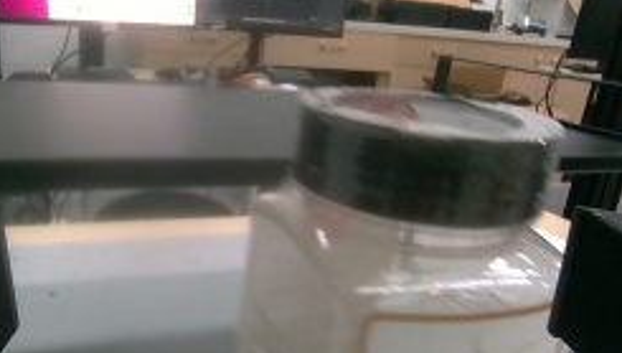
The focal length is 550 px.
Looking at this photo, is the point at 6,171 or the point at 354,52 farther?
the point at 354,52

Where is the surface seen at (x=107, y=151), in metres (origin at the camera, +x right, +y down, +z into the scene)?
(-0.081, -0.010, 0.211)

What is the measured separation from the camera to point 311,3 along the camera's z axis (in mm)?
1841

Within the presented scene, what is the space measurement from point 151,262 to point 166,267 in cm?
1.4

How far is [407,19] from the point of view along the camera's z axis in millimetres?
2937

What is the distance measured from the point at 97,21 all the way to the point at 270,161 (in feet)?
4.955

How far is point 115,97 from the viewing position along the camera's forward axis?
1.070 feet

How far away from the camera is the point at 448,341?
122 mm

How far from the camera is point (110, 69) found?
1632 millimetres

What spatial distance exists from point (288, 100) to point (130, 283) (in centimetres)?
18.1

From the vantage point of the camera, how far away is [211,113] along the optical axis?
31.1 cm

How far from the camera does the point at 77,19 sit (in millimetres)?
1516

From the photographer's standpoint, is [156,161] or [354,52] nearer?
[156,161]

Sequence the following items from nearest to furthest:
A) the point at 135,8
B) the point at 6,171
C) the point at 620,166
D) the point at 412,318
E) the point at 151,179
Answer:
the point at 412,318
the point at 6,171
the point at 151,179
the point at 620,166
the point at 135,8

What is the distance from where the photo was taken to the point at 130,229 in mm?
492

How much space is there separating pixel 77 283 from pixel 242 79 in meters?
1.295

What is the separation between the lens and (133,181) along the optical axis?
0.207 meters

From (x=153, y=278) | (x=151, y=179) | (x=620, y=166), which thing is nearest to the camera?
(x=151, y=179)

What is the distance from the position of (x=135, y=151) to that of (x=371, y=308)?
0.440 ft

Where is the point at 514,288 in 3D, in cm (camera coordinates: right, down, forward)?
(4.4, 2.5, 12.9)

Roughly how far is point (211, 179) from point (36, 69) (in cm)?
292.5

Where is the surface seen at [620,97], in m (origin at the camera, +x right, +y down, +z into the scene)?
(0.714, -0.181, 1.419)

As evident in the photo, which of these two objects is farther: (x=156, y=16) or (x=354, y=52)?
(x=354, y=52)
